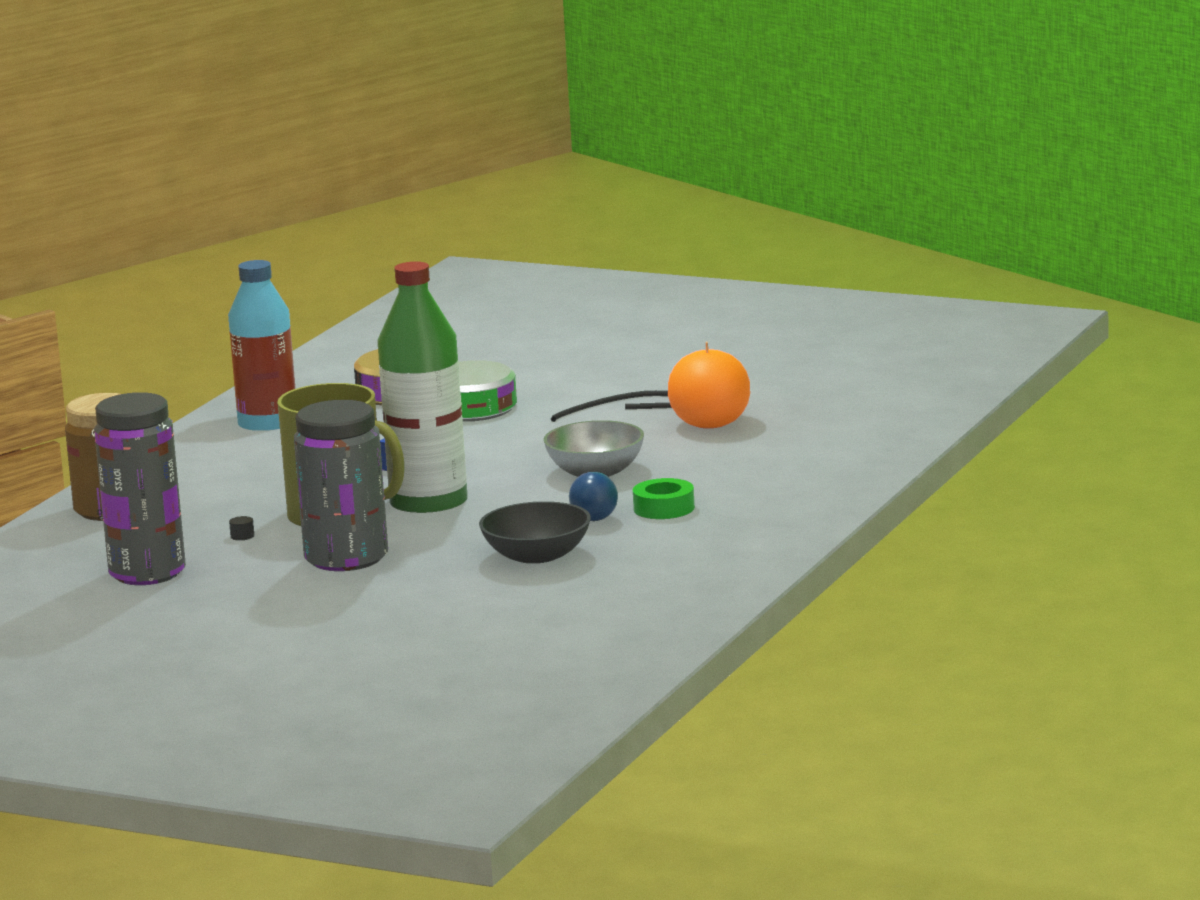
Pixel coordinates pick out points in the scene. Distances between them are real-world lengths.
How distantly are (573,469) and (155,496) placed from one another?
405 mm

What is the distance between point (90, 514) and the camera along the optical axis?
3.775 meters

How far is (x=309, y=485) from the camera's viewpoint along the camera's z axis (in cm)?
360.4

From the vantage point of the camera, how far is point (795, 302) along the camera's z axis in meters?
4.282

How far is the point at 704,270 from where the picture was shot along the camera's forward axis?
23.830 ft

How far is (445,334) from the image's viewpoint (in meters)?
3.718

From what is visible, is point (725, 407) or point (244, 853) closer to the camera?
point (725, 407)

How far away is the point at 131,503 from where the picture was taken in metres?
3.590

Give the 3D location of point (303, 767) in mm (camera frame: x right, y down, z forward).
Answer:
(-224, 240, 3229)

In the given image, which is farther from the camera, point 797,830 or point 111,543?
point 797,830

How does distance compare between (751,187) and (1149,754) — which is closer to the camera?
(1149,754)

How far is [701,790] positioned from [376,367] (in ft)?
4.236

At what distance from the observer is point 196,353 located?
6979 mm

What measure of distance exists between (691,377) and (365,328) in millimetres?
505

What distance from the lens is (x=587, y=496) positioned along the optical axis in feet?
12.086

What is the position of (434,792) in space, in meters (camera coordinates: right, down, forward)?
(-0.123, 0.254, 3.171)

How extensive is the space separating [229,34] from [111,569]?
13.033ft
